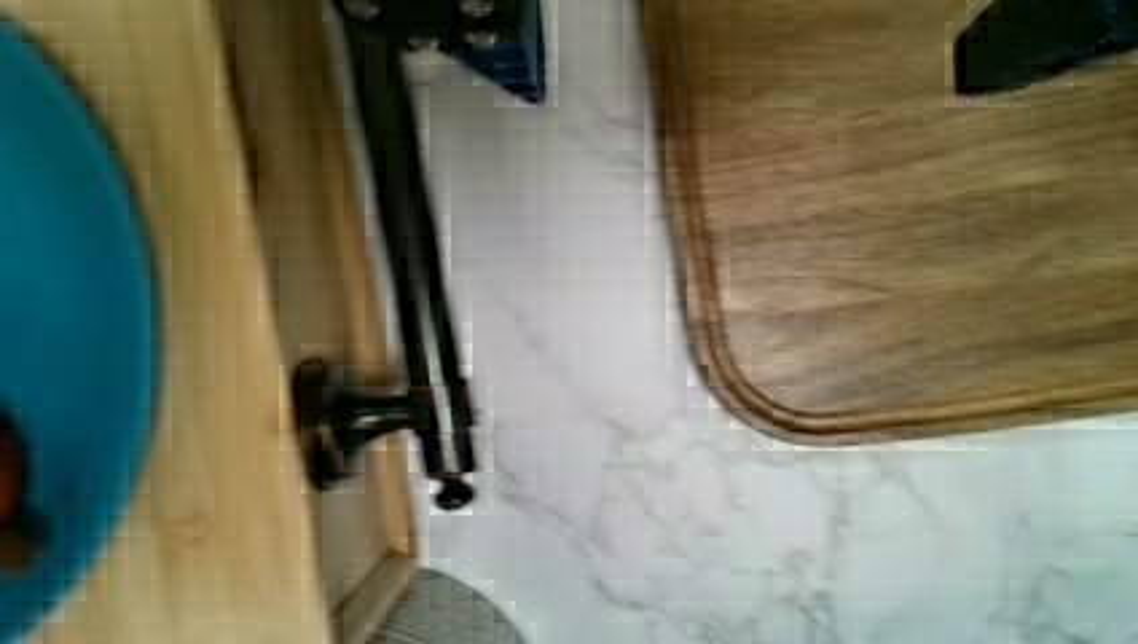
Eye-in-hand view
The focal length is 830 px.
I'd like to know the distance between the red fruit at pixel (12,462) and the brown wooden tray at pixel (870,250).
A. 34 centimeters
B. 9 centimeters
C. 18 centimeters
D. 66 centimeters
A
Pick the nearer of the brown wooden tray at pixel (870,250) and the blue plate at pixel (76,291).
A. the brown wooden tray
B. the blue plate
B
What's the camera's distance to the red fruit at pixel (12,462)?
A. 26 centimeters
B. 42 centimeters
A
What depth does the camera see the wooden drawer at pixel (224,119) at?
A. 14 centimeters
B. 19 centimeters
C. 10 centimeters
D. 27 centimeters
D
